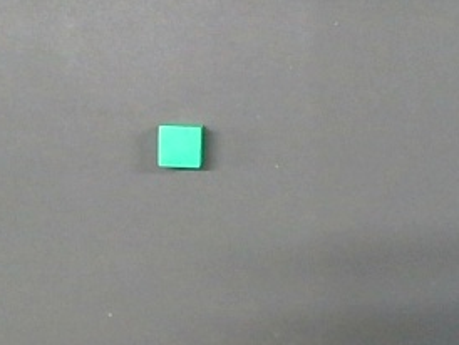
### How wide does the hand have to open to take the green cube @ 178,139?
Roughly 38 millimeters.

